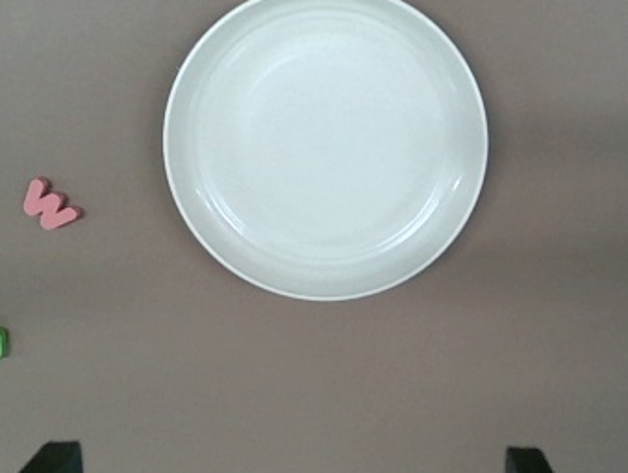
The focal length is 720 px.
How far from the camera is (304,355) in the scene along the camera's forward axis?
1.675 ft

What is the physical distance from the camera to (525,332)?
19.57 inches

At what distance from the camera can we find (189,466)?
544 millimetres

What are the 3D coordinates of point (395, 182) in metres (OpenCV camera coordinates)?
(0.053, -0.035, 0.461)

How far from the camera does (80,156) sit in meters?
0.473

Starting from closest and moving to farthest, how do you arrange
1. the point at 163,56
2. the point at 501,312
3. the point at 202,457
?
the point at 163,56, the point at 501,312, the point at 202,457

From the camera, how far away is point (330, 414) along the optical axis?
20.64 inches

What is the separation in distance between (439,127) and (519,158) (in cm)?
5.9

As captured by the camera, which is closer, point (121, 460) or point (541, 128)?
point (541, 128)

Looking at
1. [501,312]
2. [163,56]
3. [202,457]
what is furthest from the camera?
[202,457]

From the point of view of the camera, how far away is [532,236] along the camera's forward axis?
0.475 meters

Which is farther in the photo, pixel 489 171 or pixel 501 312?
pixel 501 312

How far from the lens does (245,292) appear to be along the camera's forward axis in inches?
19.58

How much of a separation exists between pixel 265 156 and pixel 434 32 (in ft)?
0.430

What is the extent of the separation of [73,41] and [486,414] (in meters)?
0.378

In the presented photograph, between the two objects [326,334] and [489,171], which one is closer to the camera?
[489,171]

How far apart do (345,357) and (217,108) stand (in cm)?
19.4

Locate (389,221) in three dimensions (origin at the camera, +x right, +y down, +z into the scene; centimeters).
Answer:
(5.0, -1.0, 47.0)

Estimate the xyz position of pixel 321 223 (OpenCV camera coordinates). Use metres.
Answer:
(0.005, -0.009, 0.473)

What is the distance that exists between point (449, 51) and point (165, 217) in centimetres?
21.4

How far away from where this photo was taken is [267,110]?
0.450 metres

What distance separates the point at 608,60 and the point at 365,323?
235mm

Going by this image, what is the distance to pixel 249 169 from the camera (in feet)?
1.519
